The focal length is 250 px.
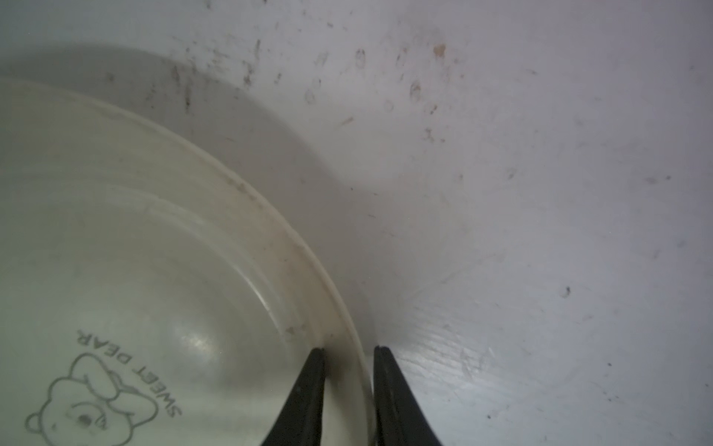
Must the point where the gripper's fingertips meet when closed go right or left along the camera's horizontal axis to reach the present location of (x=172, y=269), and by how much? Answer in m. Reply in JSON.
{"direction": "left", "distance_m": 0.067}

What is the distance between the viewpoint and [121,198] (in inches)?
3.54

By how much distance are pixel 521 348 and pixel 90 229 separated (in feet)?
0.556

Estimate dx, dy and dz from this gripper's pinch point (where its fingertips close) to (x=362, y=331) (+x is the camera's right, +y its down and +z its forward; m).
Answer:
(0.004, -0.009, 0.004)

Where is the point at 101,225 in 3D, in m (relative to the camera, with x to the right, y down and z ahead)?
(-0.091, 0.002, 0.091)

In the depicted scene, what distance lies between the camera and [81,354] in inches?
3.71

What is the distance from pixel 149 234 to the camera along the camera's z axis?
0.092 meters

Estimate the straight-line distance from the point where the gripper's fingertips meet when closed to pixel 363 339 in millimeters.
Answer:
8

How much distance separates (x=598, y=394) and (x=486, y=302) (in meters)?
0.062

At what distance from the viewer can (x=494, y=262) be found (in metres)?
0.095

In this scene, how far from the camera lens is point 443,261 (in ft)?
0.312

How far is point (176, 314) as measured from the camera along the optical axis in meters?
0.097

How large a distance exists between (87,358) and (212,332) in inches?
1.83

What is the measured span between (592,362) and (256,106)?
0.160 m

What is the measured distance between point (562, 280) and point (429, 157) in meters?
0.069

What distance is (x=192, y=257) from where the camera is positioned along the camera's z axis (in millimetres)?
93

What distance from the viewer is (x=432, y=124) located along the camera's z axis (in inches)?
3.49

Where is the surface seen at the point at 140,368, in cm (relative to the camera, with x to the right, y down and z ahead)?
(-8.4, 5.5, 9.8)

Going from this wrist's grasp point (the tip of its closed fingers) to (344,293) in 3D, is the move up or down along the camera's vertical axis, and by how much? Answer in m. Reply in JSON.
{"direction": "up", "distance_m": 0.024}

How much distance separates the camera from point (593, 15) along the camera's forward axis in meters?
0.084

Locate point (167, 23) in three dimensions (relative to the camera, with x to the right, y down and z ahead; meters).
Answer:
(-0.062, -0.062, 0.084)
